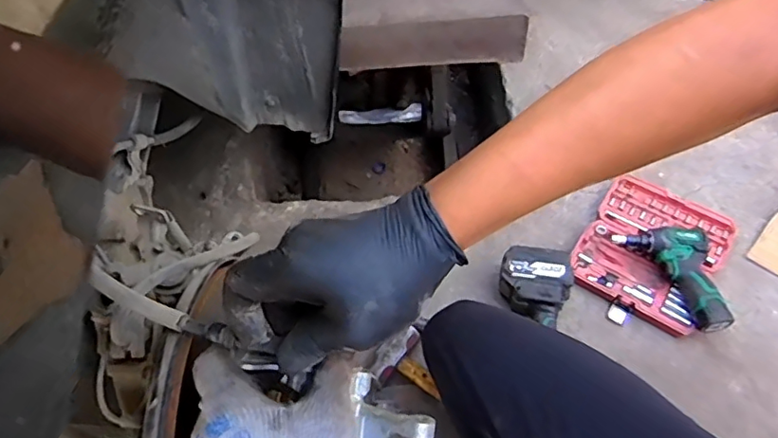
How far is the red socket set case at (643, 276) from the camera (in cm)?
111.2
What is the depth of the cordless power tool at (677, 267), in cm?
104.3
